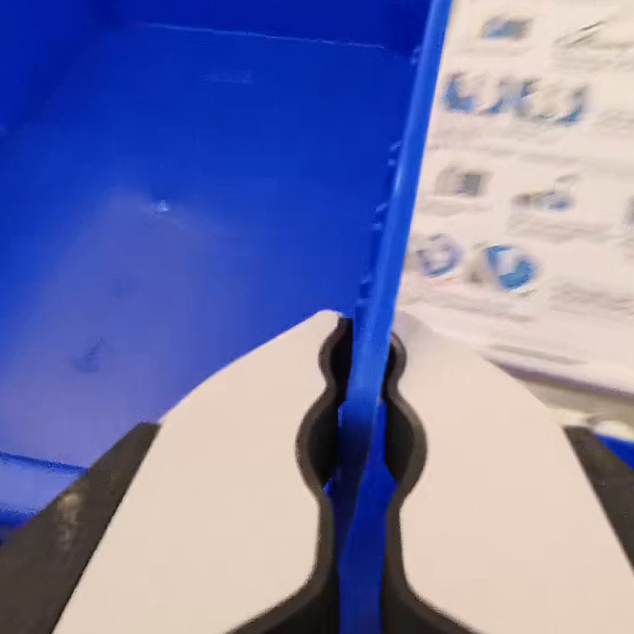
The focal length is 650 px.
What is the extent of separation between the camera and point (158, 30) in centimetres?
34.7

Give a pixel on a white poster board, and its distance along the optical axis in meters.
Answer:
(611, 139), 0.518 meters

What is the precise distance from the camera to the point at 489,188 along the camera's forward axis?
54.3 cm

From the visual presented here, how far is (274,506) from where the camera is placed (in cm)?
8.0

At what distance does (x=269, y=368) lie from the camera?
107 mm
